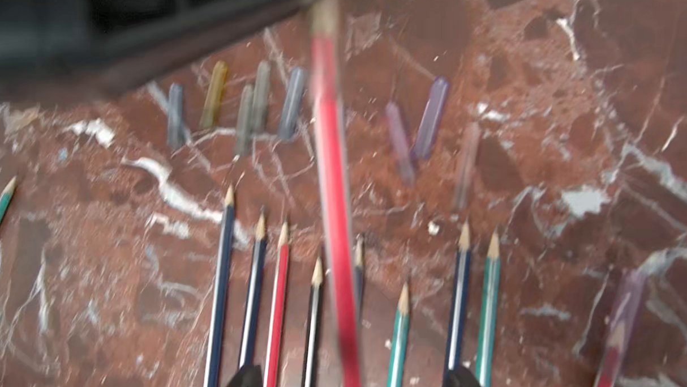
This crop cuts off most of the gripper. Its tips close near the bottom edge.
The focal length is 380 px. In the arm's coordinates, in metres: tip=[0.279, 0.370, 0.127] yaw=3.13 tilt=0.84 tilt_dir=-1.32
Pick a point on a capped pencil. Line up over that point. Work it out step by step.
Capped pencil: at (604, 381)
Where the gripper would land: (413, 344)
Gap right in the picture: about 0.086 m
Gap up in the picture: about -0.013 m
Picture right, in the arm's axes = (cos(yaw), sin(yaw)) = (cos(3.13), sin(3.13)) = (-1.000, 0.012)
Picture up, in the arm's axes = (-sin(yaw), cos(yaw)) = (-0.012, -1.000)
Move = gap right * picture right + gap up * picture up = 0.086 * (-1.000, 0.012) + (-0.013) * (-0.012, -1.000) = (-0.086, 0.014) m
Target = tip + move = (0.279, 0.370) + (-0.086, 0.014) = (0.193, 0.384) m
Distance to move = sqrt((-0.086)^2 + 0.014^2) = 0.087 m
Lined up before the move (within 0.02 m)? 0.087 >= 0.02, so no
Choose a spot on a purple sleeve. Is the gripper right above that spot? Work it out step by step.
Purple sleeve: at (631, 297)
Where the gripper would land: (413, 344)
Gap right in the picture: about 0.104 m
Gap up in the picture: about 0.021 m
Picture right, in the arm's axes = (cos(yaw), sin(yaw)) = (cos(3.13), sin(3.13)) = (-1.000, 0.012)
Picture up, in the arm's axes = (-sin(yaw), cos(yaw)) = (-0.012, -1.000)
Move = gap right * picture right + gap up * picture up = 0.104 * (-1.000, 0.012) + 0.021 * (-0.012, -1.000) = (-0.104, -0.020) m
Target = tip + move = (0.279, 0.370) + (-0.104, -0.020) = (0.175, 0.350) m
Distance to move = sqrt((-0.104)^2 + (-0.020)^2) = 0.106 m
Lined up (within 0.02 m)? 0.106 >= 0.02, so no
